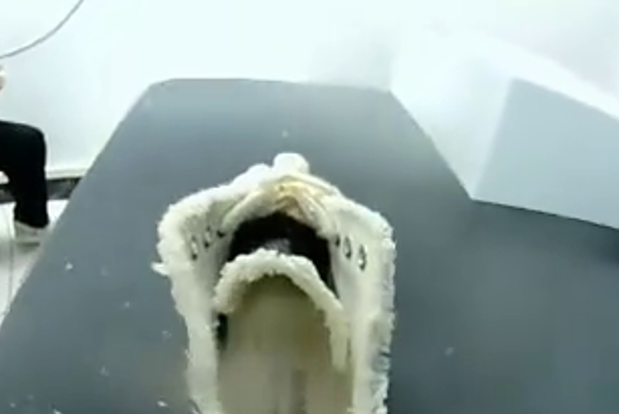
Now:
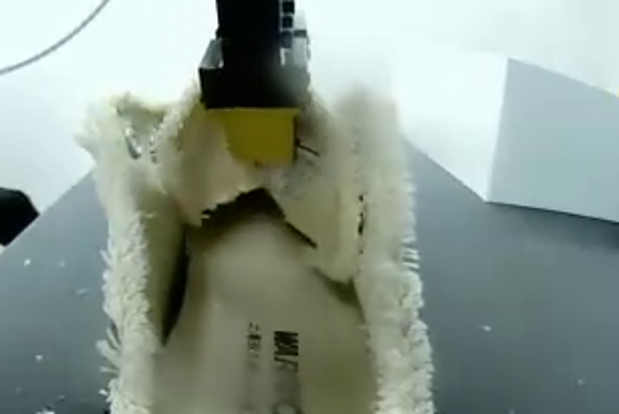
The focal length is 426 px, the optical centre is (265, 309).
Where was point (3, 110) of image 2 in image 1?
[0, 46]
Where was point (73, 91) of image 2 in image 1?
[73, 26]
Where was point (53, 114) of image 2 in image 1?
[52, 48]
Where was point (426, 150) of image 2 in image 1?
[426, 129]
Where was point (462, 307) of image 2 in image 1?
[433, 327]
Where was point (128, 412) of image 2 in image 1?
out of view
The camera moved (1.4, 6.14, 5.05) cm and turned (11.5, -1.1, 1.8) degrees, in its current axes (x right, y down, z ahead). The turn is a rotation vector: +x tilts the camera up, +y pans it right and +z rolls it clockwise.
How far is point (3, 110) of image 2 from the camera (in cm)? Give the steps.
Match in image 1: (0, 46)
Lens distortion: too large to triangulate
Depth by eye ≈ 129.3 cm
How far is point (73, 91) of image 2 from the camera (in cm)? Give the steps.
Match in image 1: (73, 26)
Lens distortion: too large to triangulate
Depth by eye ≈ 129.5 cm
